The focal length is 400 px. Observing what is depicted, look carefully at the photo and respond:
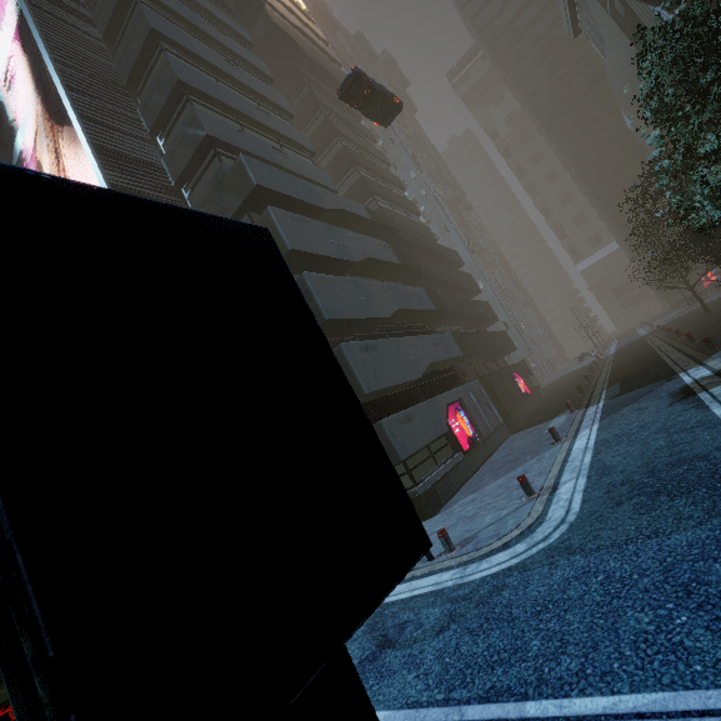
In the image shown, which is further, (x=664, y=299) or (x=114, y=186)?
(x=664, y=299)

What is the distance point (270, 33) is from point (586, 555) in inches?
1547

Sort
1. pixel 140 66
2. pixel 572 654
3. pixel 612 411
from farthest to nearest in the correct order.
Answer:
pixel 140 66
pixel 612 411
pixel 572 654

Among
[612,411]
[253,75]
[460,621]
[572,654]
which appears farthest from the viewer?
[253,75]

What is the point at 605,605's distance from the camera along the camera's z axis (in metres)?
4.43

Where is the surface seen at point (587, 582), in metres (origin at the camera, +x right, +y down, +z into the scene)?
(2.96, 2.89, 5.02)

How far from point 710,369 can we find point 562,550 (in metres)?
10.8

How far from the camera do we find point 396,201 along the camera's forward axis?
112 ft

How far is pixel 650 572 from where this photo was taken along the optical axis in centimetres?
457

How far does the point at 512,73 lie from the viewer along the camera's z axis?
2597 inches

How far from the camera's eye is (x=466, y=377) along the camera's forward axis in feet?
85.5

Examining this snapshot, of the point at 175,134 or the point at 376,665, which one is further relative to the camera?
the point at 175,134

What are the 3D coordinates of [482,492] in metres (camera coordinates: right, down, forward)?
(3.83, 4.13, 12.22)

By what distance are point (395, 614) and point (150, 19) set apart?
80.3 ft

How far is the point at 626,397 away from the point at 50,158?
4313 cm

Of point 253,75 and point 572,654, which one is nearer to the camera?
point 572,654

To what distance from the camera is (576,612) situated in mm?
4570

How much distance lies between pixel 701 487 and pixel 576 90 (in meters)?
75.5

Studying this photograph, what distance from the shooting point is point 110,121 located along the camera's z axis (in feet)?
57.3

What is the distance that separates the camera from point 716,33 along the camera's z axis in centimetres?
879

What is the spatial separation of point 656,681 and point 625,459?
6489 millimetres

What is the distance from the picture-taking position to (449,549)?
8.53 m

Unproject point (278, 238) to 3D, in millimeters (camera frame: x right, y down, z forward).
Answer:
(-3030, -4530, 15081)
